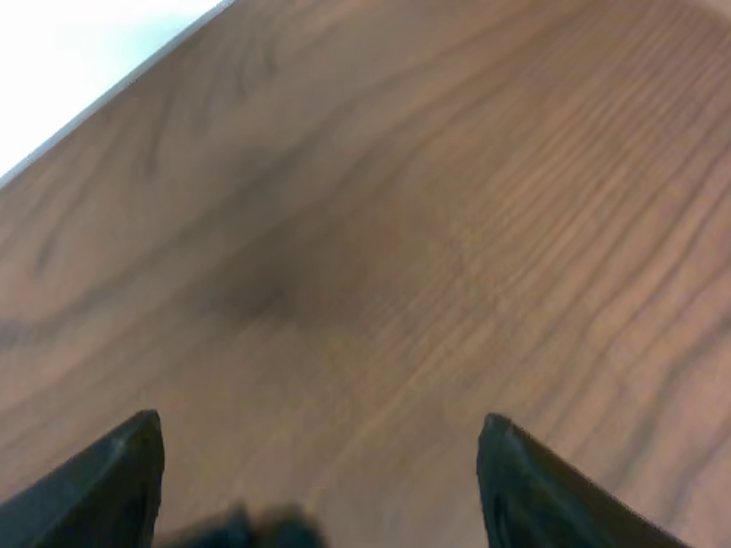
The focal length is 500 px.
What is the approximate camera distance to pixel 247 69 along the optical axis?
10.60 inches

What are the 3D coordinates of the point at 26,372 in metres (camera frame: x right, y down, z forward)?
(-0.161, 0.047, 0.220)

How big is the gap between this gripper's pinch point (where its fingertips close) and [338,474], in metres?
0.123

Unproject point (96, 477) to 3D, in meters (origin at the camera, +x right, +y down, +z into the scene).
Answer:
(-0.038, 0.029, 0.066)

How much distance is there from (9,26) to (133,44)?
0.196ft

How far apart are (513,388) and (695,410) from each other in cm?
7.2

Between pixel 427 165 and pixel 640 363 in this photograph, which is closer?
pixel 640 363

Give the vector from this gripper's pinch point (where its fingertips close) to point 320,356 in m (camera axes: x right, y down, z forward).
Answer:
(-0.012, 0.003, 0.127)

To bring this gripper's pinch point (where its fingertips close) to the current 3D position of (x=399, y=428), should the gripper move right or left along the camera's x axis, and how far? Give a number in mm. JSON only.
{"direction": "right", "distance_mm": 23}

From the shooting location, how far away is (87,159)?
0.833 feet

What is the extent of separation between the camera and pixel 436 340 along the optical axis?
223 millimetres

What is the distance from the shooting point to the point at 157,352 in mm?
223

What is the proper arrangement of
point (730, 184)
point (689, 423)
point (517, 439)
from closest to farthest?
point (517, 439)
point (689, 423)
point (730, 184)

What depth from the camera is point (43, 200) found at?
24.7cm

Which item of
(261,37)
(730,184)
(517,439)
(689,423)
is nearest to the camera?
(517,439)

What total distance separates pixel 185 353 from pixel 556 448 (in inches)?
6.51

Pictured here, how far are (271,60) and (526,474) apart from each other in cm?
25.6

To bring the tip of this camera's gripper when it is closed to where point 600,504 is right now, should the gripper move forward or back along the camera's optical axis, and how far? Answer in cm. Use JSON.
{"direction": "back", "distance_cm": 2.9}

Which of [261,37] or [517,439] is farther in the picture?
[261,37]

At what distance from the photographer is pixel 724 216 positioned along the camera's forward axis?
0.239 m

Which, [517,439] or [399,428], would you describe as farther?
[399,428]

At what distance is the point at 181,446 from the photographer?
210mm

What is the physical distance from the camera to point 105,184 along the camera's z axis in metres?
0.249

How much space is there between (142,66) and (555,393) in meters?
0.273

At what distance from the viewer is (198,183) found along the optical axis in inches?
9.79

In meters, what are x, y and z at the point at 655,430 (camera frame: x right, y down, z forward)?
(0.117, 0.064, 0.211)

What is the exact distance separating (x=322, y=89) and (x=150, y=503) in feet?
0.749
